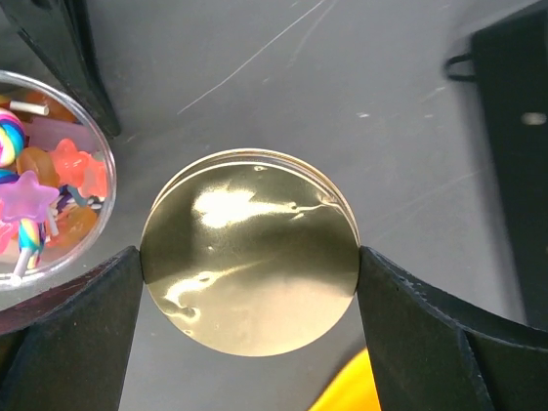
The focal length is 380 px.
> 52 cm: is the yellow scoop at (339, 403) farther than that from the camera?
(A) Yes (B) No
(B)
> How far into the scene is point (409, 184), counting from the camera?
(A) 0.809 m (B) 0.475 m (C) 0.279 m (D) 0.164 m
(C)
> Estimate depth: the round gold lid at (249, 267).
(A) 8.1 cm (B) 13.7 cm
(B)
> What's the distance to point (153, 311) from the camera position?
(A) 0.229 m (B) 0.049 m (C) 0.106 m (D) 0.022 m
(A)
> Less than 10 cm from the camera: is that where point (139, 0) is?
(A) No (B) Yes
(A)
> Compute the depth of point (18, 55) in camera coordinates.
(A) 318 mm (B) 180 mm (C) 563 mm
(B)
